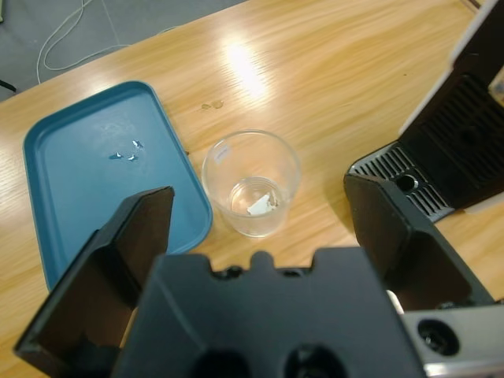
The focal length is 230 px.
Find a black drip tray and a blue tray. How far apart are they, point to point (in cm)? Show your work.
Black drip tray: pixel (389, 163), depth ≈ 22.6 cm
Blue tray: pixel (79, 180), depth ≈ 26.5 cm
Gap in the image plane ≈ 33.0 cm
Depth gap = 26.5 - 22.6 = 3.9 cm
Straight-line distance = √(gap in the image plane² + depth gap²) = √(33.0² + 3.9²) = 33.2 cm
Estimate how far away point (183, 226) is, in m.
0.240
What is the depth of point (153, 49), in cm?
33.5
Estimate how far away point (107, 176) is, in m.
0.265
